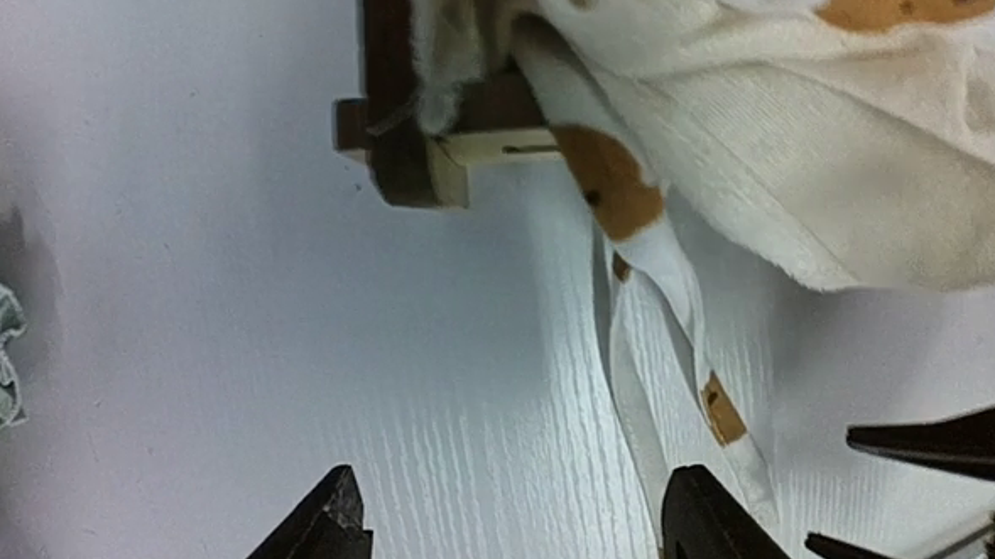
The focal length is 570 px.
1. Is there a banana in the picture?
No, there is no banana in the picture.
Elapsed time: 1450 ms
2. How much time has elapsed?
The elapsed time is 1450 ms.
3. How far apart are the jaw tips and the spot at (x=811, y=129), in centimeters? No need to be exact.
8 centimeters
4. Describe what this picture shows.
A dark gripper is above a white surface, near a cream cloth with orange-brown patches, a long strip of similar fabric, and a dark brown wooden object.
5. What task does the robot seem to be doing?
Handling a patterned cloth
